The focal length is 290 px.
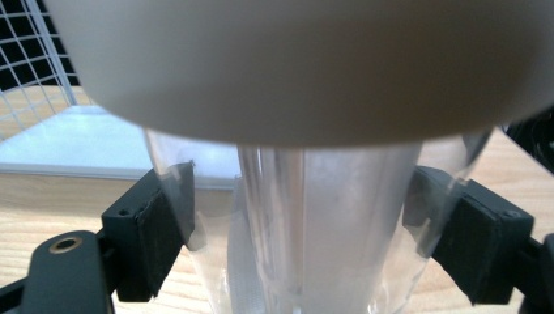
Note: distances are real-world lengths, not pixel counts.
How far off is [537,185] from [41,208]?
43.9cm

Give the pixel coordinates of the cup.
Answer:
(327, 216)

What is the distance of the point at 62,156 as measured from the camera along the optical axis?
0.318 metres

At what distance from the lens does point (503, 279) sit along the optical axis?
0.069m

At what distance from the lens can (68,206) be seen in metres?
0.252

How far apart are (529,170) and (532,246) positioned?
266 millimetres

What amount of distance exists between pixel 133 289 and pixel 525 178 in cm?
31.9

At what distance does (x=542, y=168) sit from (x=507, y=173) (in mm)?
37

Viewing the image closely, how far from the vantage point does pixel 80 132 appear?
369 mm

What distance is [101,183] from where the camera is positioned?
27.8 centimetres

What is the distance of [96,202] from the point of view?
256 millimetres

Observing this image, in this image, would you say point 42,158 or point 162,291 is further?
point 42,158

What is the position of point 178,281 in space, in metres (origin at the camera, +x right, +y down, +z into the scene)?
(-0.063, 0.081, 0.183)

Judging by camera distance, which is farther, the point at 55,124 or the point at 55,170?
the point at 55,124

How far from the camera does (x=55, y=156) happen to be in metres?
0.319

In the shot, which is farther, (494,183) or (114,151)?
(114,151)

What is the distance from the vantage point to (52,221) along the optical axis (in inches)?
9.33

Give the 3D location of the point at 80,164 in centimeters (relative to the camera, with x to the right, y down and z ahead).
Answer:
(-21.0, 0.8, 30.2)
